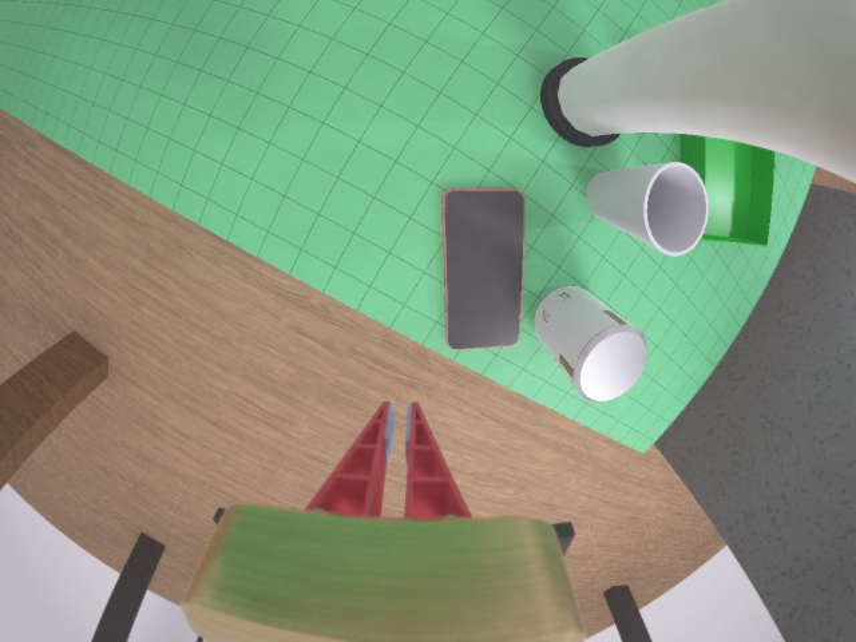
Let me know the depth of the can.
=> 25.1 cm
Between the cup and the phone, which sits closer to the tool tip?
=> the phone
Which way is the point at (423, 201) from the hand, and how far along each of the hand's axes?
=> 0.9 cm right / 8.8 cm up / 19.2 cm forward
Would you say the point at (257, 169) is less than 14 cm from the gripper's fingertips?
=> no
pointing at the point at (309, 16): required horizontal and vertical move
=> 9.6 cm left / 27.9 cm up
Does the can lie left or right of the jaws?
=> right
